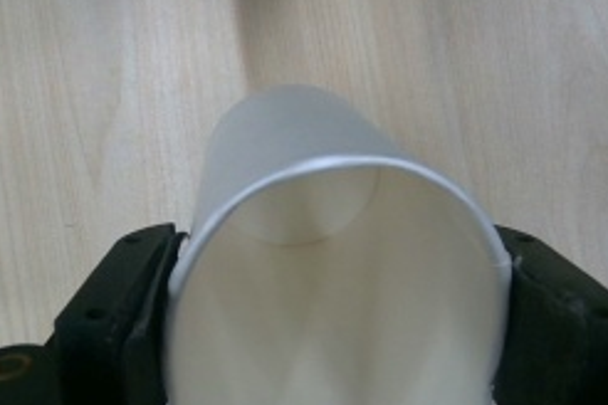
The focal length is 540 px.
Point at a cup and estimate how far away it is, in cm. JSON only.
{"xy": [334, 314], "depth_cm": 13.8}
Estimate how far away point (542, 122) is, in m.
0.20
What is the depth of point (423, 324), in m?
0.10
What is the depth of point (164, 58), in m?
0.22
